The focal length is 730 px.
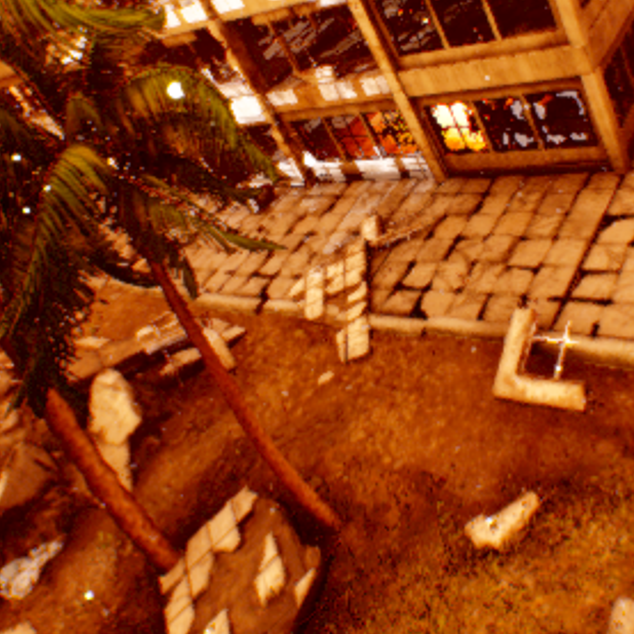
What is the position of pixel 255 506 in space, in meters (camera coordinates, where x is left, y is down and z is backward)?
(0.95, 3.01, -13.22)

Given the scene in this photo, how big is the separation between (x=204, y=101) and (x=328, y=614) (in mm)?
7692

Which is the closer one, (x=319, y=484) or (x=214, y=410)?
(x=319, y=484)

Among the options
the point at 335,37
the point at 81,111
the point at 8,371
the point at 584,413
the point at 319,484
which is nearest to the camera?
the point at 81,111

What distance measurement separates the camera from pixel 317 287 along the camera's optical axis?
1804cm

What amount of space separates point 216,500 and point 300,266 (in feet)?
22.4

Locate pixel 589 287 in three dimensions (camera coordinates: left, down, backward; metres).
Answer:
(-5.30, -0.61, -13.86)

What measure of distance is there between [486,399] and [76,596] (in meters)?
8.04

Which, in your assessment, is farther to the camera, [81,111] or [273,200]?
[273,200]

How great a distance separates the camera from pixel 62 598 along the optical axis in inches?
581

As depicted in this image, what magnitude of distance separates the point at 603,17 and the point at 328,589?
1210 centimetres

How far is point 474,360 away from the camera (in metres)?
14.1

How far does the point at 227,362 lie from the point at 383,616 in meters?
7.52

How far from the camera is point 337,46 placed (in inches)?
859

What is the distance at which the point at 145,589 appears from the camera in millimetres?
14125

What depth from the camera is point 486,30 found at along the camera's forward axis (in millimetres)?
16884

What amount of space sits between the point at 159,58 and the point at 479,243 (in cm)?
1998

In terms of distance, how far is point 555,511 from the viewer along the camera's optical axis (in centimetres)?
1090

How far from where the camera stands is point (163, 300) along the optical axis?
2170cm

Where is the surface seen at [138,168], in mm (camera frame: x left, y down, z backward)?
(2032, -1766, -8539)

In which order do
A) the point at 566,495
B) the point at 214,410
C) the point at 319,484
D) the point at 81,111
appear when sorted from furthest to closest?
the point at 214,410 > the point at 319,484 > the point at 566,495 > the point at 81,111

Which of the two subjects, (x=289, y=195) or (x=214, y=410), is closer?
(x=214, y=410)

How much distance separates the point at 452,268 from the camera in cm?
1618
